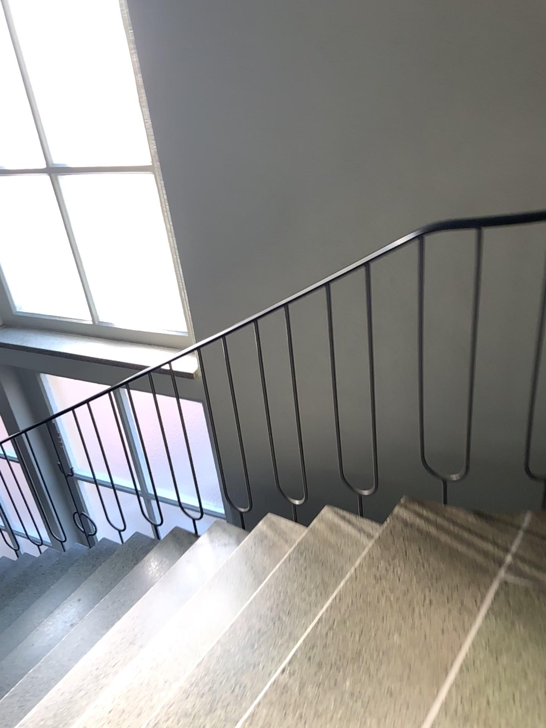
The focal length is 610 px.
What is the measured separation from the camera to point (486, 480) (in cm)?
239

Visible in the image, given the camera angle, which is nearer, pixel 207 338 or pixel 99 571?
pixel 207 338

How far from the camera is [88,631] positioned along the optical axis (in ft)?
8.16

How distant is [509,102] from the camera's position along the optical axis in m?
1.73

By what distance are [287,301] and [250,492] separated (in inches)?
38.4

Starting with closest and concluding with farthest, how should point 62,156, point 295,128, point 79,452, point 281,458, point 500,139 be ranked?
point 500,139
point 295,128
point 281,458
point 62,156
point 79,452

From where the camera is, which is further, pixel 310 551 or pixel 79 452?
pixel 79 452

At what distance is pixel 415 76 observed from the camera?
1.80 m

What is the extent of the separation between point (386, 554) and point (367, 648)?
12.6 inches

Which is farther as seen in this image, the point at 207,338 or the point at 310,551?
the point at 207,338

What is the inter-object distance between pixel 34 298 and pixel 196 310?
54.7 inches

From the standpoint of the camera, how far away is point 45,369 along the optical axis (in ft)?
11.5

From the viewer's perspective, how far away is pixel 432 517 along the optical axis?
6.14 feet

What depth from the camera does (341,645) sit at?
1535 millimetres

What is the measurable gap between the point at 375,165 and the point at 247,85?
1.69ft

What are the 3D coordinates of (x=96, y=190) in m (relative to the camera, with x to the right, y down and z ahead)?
(-0.85, -0.82, 2.91)

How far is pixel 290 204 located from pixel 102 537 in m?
2.52

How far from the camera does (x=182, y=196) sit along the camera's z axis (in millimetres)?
2385

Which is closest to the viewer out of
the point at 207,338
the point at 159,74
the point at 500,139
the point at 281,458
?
the point at 500,139

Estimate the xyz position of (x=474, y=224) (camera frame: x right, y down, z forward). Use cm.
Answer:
(64, -44, 193)

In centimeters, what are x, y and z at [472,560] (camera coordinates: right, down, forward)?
(56, 57, 173)

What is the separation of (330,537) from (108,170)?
1916 mm

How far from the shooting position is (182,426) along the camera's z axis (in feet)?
9.51
